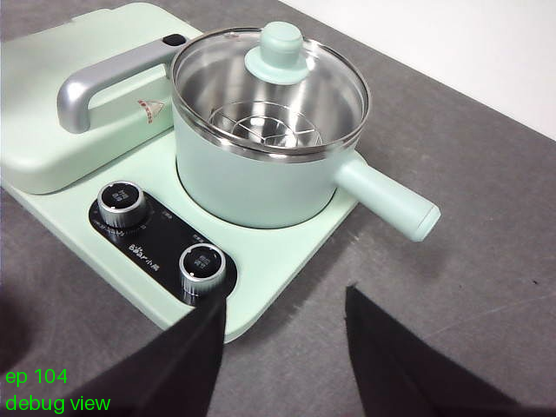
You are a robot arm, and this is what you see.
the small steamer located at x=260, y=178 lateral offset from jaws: left 19 mm
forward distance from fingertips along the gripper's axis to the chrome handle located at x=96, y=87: 216 mm
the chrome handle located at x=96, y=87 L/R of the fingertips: left
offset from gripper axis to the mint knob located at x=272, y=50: left 10 mm, up 75 mm
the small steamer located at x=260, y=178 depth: 283 mm
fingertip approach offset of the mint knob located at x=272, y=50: 200 mm
